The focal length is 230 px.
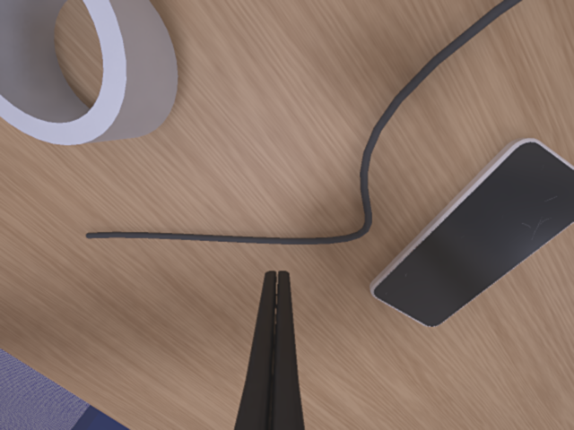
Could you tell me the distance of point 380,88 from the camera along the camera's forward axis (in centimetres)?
14.8

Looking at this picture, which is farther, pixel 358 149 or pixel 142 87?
pixel 358 149

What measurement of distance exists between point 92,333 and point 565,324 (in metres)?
0.492

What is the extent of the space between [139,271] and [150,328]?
8.0 cm

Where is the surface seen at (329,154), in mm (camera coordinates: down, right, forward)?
(-44, 31, 168)

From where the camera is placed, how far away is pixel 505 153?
150mm

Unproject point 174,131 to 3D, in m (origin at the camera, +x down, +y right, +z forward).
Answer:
(-0.063, -0.085, 0.173)

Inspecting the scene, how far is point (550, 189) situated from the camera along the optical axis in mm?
154

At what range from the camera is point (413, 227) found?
0.601 ft

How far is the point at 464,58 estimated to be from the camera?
13.8 centimetres

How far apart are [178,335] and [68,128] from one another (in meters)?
0.230

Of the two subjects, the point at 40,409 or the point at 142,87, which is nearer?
the point at 142,87

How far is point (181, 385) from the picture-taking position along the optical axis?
0.992 feet

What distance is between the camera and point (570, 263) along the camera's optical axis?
18.2 centimetres

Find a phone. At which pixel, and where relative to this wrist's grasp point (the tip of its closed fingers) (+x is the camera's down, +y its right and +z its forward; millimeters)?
(481, 233), offset (-16, 150, 59)

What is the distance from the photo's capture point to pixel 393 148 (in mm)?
162

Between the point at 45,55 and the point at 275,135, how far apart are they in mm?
162

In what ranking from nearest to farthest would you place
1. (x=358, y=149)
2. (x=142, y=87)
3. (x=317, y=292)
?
(x=142, y=87)
(x=358, y=149)
(x=317, y=292)
